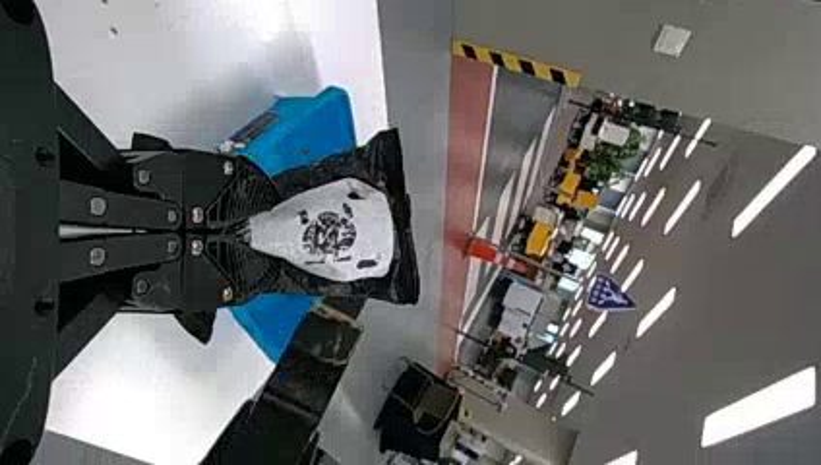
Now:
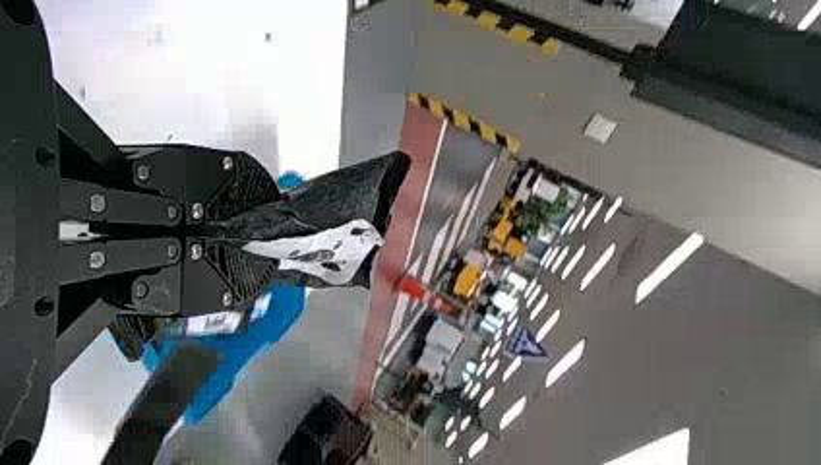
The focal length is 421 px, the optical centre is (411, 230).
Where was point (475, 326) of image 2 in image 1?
[552, 286]
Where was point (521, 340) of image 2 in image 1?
[605, 291]
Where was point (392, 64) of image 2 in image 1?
[431, 17]
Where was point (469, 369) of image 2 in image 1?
[551, 330]
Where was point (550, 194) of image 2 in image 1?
[619, 138]
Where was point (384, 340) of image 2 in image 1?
[461, 305]
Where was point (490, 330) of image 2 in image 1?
[569, 289]
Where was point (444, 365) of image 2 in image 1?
[525, 328]
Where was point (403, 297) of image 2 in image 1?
[475, 261]
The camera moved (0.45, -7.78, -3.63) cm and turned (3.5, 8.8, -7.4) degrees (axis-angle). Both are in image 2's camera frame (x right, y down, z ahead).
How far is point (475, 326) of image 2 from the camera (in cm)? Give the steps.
In image 1: (552, 286)
Lens distortion: small
Corrected for the turn = (552, 286) rotated by (-3.5, -8.8, 7.4) degrees = (475, 323)
Shift in y = 323 − 326 = -3 px, too small to triangulate
Depth ≈ 842.4 cm
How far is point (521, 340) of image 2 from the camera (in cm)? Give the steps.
In image 1: (605, 291)
Lens distortion: small
Corrected for the turn = (605, 291) rotated by (-3.5, -8.8, 7.4) degrees = (523, 333)
Shift in y = 333 − 340 = -7 px, too small to triangulate
Depth ≈ 492.2 cm
